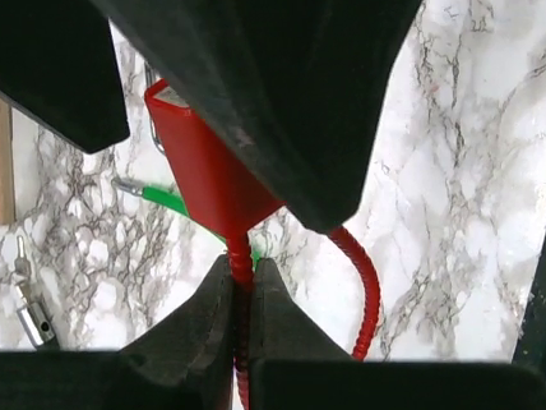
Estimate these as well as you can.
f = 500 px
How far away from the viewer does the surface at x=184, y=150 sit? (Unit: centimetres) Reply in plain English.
The depth of the surface at x=184, y=150 is 9.1 cm.
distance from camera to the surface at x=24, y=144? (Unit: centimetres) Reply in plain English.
Looking through the camera, the surface at x=24, y=144 is about 46.1 cm away.
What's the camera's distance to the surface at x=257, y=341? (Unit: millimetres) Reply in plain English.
The distance between the lens and the surface at x=257, y=341 is 85 mm.
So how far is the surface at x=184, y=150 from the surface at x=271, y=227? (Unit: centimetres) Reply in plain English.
The vector from the surface at x=184, y=150 to the surface at x=271, y=227 has a length of 31.4 cm.
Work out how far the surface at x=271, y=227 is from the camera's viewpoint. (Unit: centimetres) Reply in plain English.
The surface at x=271, y=227 sits 40.3 cm from the camera.
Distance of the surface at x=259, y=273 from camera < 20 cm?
Yes.
